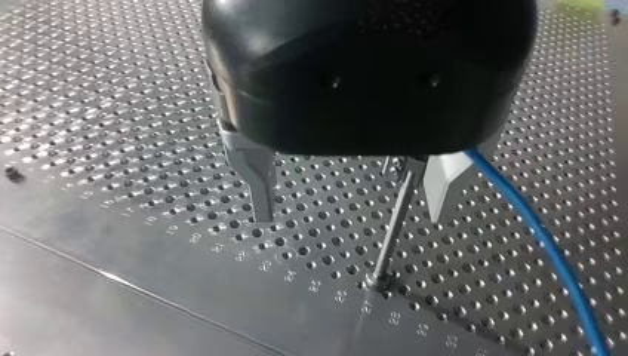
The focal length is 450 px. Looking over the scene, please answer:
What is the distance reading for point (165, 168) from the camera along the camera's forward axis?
0.39m

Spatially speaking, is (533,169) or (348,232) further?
(533,169)

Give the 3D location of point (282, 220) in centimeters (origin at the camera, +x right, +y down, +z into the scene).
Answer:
(-3.0, 2.3, 36.3)

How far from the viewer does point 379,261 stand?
313 millimetres

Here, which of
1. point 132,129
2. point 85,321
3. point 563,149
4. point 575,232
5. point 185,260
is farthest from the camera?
point 563,149

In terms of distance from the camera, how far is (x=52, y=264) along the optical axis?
12.52 inches

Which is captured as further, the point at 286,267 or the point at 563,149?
the point at 563,149

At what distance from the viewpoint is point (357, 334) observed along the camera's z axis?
0.986ft

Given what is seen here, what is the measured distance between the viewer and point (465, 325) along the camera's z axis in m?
0.31

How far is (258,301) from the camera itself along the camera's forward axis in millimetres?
311

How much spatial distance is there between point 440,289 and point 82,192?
292mm

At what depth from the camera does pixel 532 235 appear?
14.72 inches

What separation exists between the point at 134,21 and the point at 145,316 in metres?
0.41

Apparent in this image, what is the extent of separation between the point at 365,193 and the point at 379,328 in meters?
0.13

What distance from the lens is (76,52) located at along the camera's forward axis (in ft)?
1.66

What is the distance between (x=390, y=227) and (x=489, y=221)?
135mm

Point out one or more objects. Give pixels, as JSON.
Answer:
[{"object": "upright post", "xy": [390, 226]}]

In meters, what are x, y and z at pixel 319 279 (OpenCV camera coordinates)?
(0.000, 0.064, 0.327)
